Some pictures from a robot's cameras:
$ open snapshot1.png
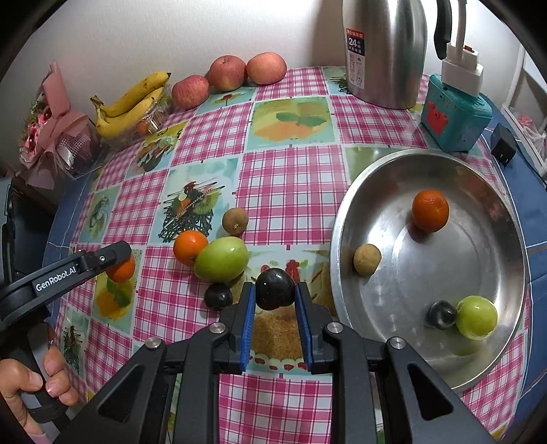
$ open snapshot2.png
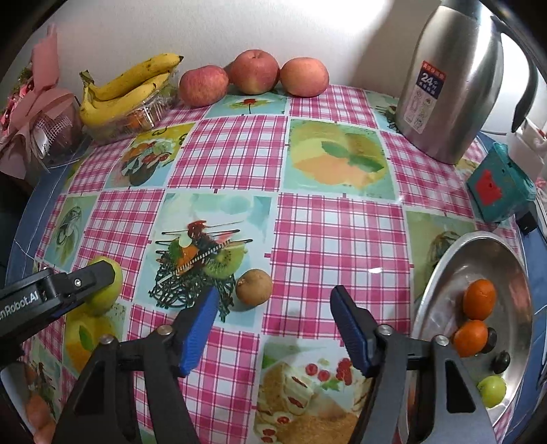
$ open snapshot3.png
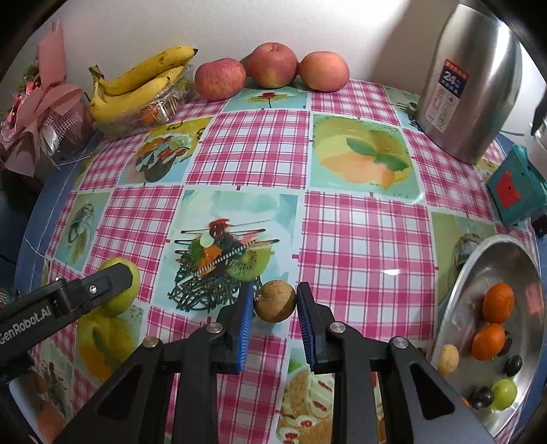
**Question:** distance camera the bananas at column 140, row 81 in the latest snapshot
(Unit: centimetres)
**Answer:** ~22.5 cm

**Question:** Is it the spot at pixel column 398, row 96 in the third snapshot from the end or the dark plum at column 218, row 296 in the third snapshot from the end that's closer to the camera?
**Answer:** The dark plum at column 218, row 296 in the third snapshot from the end

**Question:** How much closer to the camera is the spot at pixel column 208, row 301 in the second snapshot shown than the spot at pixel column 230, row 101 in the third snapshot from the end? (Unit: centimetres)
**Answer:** 22.9 cm

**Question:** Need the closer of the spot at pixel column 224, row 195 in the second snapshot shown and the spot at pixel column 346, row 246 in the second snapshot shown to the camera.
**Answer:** The spot at pixel column 346, row 246 in the second snapshot shown

